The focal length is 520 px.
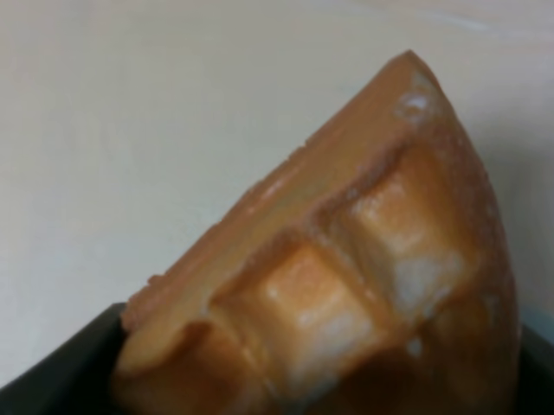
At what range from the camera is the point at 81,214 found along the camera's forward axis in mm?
292

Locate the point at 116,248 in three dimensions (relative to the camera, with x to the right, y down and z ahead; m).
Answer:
(-0.089, 0.025, 0.296)

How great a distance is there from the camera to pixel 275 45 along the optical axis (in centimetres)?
28.2

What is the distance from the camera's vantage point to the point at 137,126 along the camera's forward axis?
0.29 meters

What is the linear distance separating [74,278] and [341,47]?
0.640 ft

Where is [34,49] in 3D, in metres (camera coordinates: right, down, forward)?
(-0.125, -0.080, 0.274)

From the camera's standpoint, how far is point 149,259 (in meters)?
0.30

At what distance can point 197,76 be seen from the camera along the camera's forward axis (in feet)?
0.93

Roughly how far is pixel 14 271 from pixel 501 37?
29.6 cm

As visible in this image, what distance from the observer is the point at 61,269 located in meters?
0.30

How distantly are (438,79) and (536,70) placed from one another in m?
0.05

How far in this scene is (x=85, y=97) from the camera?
280mm

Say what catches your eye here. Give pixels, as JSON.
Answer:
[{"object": "waffle", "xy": [346, 277]}]

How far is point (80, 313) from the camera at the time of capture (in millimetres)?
300

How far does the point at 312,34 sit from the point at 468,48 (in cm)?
8.6
